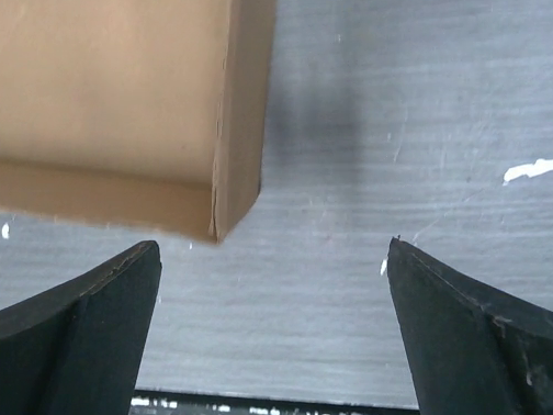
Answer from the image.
- pixel (x=171, y=74) camera distance (meters): 0.22
- pixel (x=518, y=406) depth estimate (meters): 0.07
- pixel (x=437, y=125) camera range (meters): 0.21
- pixel (x=96, y=102) distance from lens (meters): 0.23
- pixel (x=214, y=8) distance to camera (meters): 0.21
- estimated 3D distance, pixel (x=437, y=125) to pixel (x=518, y=236) (meters): 0.07
